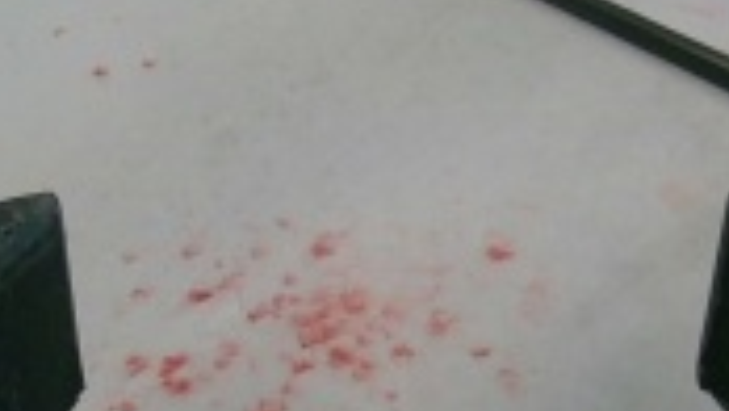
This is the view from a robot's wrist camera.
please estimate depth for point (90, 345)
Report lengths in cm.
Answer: 16.4 cm
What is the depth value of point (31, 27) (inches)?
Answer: 9.3 in
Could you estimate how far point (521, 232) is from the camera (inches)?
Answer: 6.5 in
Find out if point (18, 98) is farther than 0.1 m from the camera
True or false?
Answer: true
